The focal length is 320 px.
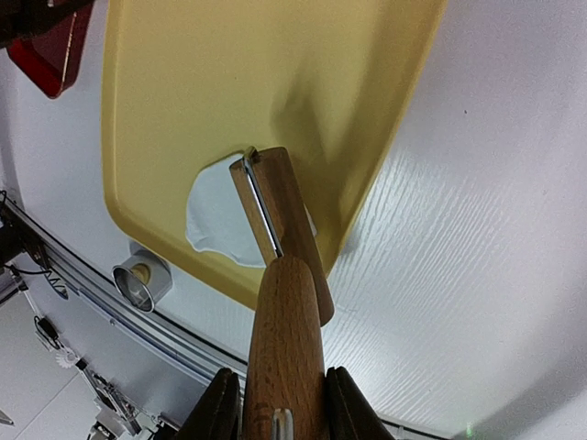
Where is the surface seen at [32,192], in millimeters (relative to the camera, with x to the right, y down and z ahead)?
(-405, -46, 389)

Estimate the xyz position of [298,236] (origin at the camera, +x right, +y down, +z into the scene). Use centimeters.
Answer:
(0.5, 0.8, 15.5)

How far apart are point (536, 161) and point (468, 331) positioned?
0.133 metres

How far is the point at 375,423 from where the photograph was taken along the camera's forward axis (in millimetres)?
61

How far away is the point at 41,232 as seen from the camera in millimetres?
427

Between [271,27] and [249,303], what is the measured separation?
0.214 metres

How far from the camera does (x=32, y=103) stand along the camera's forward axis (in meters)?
0.287

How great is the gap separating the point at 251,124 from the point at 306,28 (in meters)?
0.069

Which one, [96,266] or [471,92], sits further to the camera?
[96,266]

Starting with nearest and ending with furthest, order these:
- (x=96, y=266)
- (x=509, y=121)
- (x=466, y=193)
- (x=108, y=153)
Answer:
(x=509, y=121) → (x=466, y=193) → (x=108, y=153) → (x=96, y=266)

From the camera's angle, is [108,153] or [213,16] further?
[108,153]

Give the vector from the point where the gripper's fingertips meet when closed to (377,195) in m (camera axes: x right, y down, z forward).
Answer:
(0.051, -0.066, 0.089)

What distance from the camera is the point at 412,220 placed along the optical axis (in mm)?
181

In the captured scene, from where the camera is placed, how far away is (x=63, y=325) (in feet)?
2.042

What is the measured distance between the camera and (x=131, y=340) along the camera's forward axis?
1.406ft

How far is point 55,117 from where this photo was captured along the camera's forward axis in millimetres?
278

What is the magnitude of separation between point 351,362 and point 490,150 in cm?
21.3

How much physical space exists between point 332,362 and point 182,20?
0.305 m

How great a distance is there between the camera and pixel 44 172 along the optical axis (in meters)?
0.342

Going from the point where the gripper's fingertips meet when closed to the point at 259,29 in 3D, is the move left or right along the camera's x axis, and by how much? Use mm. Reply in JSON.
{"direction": "left", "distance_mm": 19}

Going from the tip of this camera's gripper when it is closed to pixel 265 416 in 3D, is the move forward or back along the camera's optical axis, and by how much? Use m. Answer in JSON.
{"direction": "back", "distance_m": 0.023}

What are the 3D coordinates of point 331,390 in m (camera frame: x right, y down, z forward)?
(0.013, 0.049, 0.082)

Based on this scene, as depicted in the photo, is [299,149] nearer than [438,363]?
Yes

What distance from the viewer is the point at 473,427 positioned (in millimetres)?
252

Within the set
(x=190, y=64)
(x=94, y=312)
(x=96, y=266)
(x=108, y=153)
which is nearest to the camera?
(x=190, y=64)

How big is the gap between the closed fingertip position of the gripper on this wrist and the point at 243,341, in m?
0.240

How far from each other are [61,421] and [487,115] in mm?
2042
